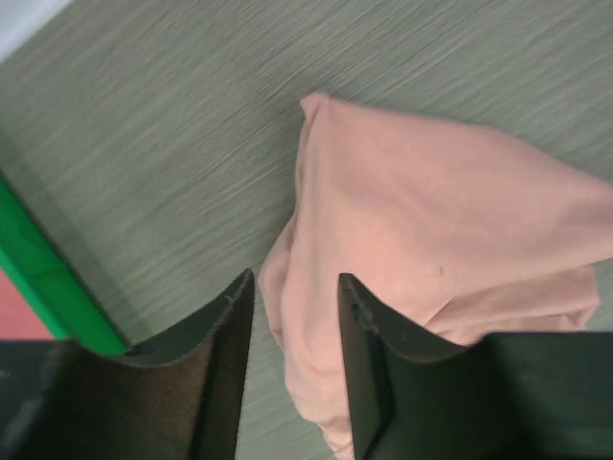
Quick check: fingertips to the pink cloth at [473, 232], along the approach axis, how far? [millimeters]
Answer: The pink cloth at [473, 232] is 83 mm ahead.
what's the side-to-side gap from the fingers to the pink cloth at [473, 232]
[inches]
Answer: Looks like 5 in to the right.
